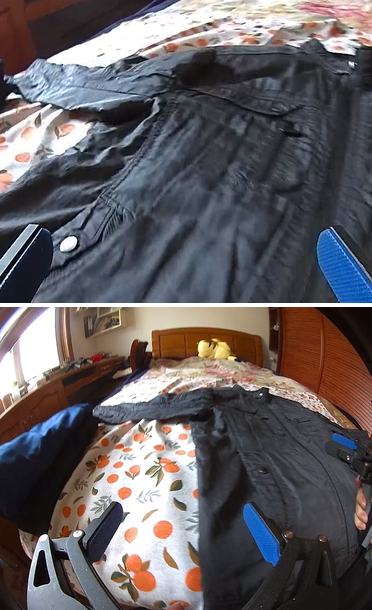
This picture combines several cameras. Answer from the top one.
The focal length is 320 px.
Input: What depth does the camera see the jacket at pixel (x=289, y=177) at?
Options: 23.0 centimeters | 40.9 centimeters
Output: 23.0 centimeters
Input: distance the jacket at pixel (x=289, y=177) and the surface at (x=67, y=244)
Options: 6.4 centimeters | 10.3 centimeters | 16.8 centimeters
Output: 16.8 centimeters
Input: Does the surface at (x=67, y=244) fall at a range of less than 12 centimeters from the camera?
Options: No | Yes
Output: No
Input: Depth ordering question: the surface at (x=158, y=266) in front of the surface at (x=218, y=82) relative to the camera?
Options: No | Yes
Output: Yes
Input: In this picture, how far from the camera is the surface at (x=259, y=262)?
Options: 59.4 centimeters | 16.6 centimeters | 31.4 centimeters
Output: 16.6 centimeters
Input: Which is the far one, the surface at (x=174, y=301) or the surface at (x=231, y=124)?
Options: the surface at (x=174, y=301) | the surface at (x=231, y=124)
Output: the surface at (x=231, y=124)
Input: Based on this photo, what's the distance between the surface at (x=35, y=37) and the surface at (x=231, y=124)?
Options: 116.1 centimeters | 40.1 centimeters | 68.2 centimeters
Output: 116.1 centimeters
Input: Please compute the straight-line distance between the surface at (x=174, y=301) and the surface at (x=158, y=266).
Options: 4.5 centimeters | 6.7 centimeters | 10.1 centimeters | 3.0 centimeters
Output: 3.0 centimeters
